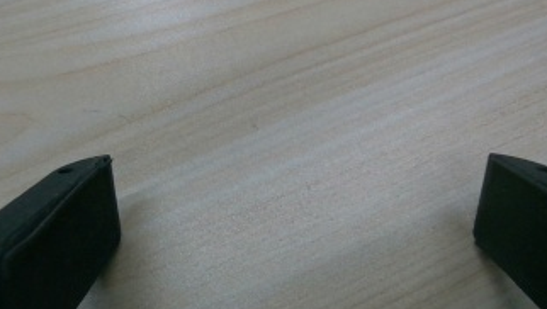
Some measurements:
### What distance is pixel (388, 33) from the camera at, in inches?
5.5

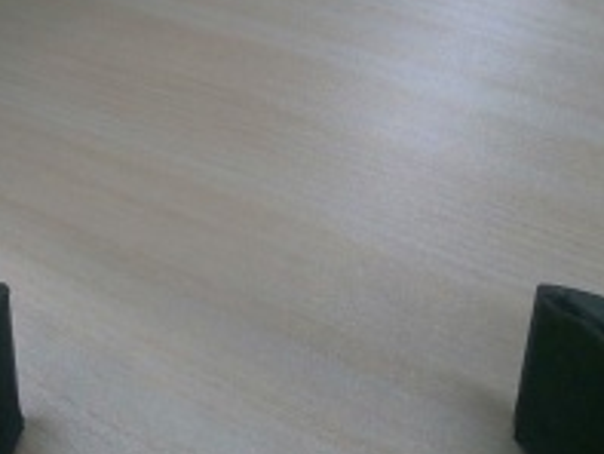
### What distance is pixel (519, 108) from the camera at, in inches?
6.5

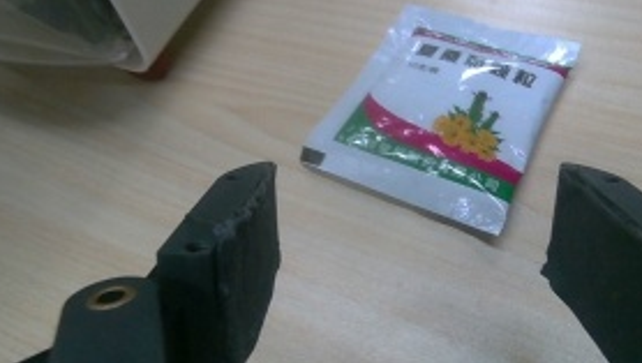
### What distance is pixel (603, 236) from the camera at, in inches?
3.0

